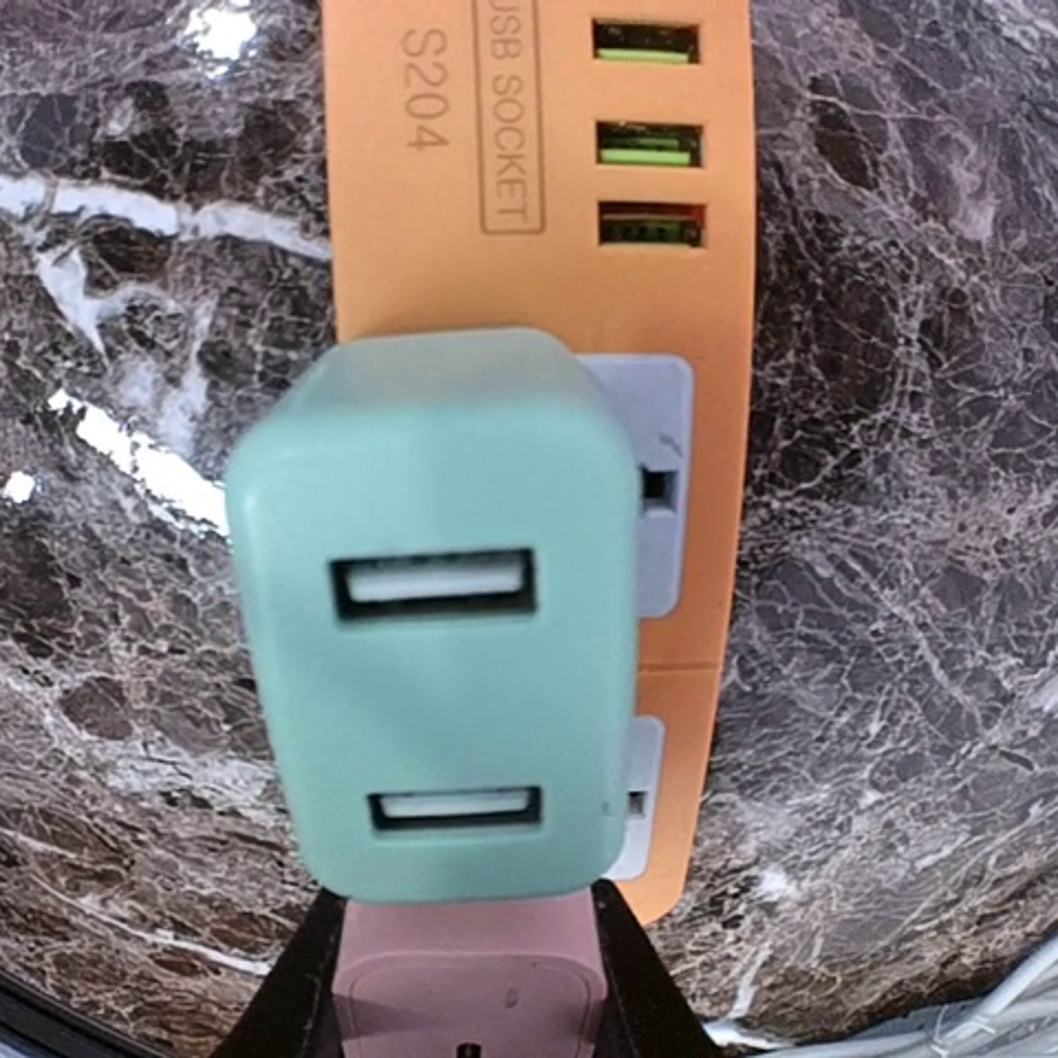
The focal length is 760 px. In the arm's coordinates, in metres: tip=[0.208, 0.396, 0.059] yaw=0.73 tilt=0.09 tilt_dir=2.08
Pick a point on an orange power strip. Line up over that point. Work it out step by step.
Orange power strip: at (541, 159)
Where the gripper would land: (467, 718)
Error right in the image ≈ 0.008 m
Error up in the image ≈ 0.092 m
Image right, in the arm's axes = (cos(yaw), sin(yaw)) = (cos(0.73), sin(0.73)) = (0.745, 0.667)
Image up, in the arm's axes = (-sin(yaw), cos(yaw)) = (-0.667, 0.745)
Move = error right · image right + error up · image up = 0.008 · (0.745, 0.667) + 0.092 · (-0.667, 0.745) = (-0.055, 0.074) m
Target = tip + move = (0.208, 0.396) + (-0.055, 0.074) = (0.153, 0.470) m
Distance to move = √((-0.055)² + 0.074²) = 0.092 m
Lined up before moving (within 0.02 m)? 0.092 ≥ 0.02, so no
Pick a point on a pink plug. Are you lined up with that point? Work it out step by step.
Pink plug: at (501, 979)
Where the gripper would land: (467, 718)
Error right in the image ≈ 0.003 m
Error up in the image ≈ 0.018 m (as if seen from straight overhead; perspective puts the point's pixel below the landing spot)
Image right, in the arm's axes = (cos(yaw), sin(yaw)) = (cos(0.73), sin(0.73)) = (0.745, 0.667)
Image up, in the arm's axes = (-sin(yaw), cos(yaw)) = (-0.667, 0.745)
Move = error right · image right + error up · image up = 0.003 · (0.745, 0.667) + 0.018 · (-0.667, 0.745) = (-0.010, 0.015) m
Target = tip + move = (0.208, 0.396) + (-0.010, 0.015) = (0.198, 0.411) m
Distance to move = √((-0.010)² + 0.015²) = 0.018 m
Lined up (within 0.02 m)? 0.018 < 0.02, so yes
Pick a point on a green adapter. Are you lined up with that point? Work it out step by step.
Green adapter: at (433, 501)
Where the gripper would land: (467, 718)
Error right in the image ≈ -0.003 m
Error up in the image ≈ 0.067 m
Image right, in the arm's axes = (cos(yaw), sin(yaw)) = (cos(0.73), sin(0.73)) = (0.745, 0.667)
Image up, in the arm's axes = (-sin(yaw), cos(yaw)) = (-0.667, 0.745)
Move = error right · image right + error up · image up = -0.003 · (0.745, 0.667) + 0.067 · (-0.667, 0.745) = (-0.047, 0.048) m
Target = tip + move = (0.208, 0.396) + (-0.047, 0.048) = (0.161, 0.444) m
Distance to move = √((-0.047)² + 0.048²) = 0.067 m
Lined up (within 0.02 m)? 0.067 ≥ 0.02, so no
